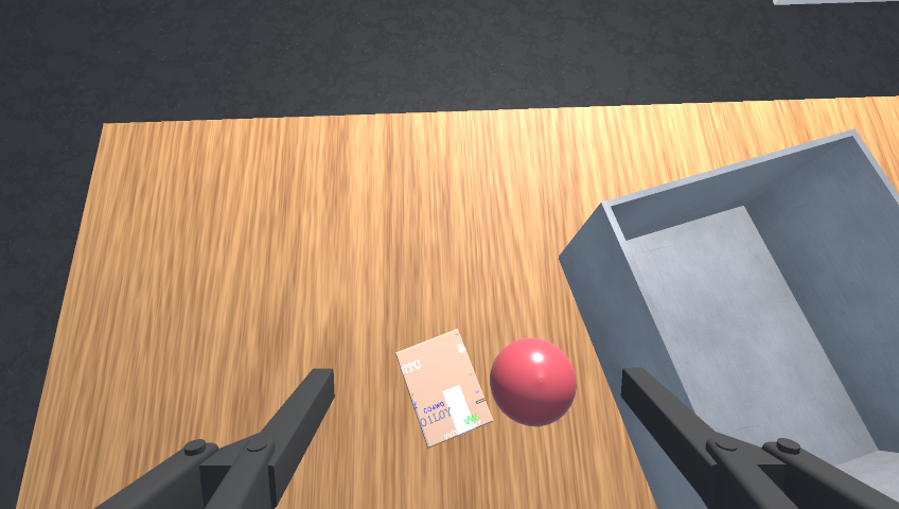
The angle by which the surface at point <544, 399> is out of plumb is 66°.
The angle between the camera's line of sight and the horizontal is 73°.
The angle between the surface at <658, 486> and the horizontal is 90°.
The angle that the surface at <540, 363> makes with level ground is 21°.
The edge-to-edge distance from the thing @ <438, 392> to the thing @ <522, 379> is 0.2 inches.
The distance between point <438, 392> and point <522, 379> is 2.4 inches.
